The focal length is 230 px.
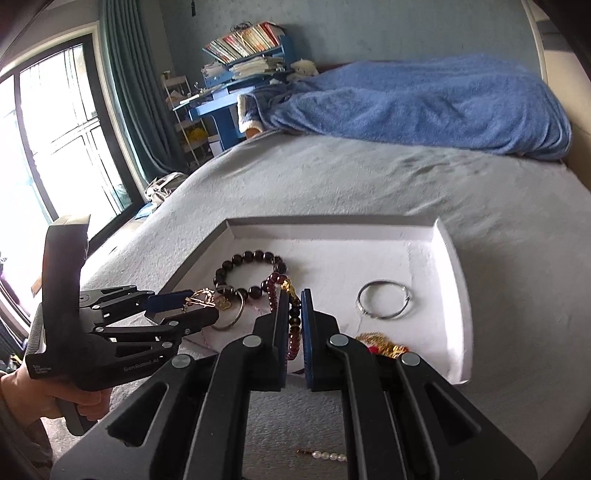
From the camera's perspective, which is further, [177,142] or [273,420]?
[177,142]

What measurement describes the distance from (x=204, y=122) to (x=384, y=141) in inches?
73.74

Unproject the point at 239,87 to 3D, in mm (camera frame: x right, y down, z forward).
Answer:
(-329, -959, 1144)

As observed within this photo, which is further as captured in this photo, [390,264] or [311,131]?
[311,131]

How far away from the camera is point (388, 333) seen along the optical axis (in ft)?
0.560

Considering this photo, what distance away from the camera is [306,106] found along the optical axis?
2.573 feet

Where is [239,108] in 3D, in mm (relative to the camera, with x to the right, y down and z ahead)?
(-231, -578, 839)

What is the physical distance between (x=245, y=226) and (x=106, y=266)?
12.74 inches

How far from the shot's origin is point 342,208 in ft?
1.173

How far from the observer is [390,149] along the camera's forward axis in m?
0.577

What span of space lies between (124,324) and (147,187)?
5.727 feet

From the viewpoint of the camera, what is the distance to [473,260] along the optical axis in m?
0.206

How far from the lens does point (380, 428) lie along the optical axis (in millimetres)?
39

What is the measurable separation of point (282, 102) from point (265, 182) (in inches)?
22.46

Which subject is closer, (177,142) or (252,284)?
(252,284)

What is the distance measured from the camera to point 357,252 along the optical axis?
25.9 centimetres

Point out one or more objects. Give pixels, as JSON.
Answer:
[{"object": "window", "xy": [55, 129]}, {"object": "small pearl strand", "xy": [327, 455]}, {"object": "silver ring", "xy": [384, 299]}]

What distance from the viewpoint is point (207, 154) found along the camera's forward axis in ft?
6.561
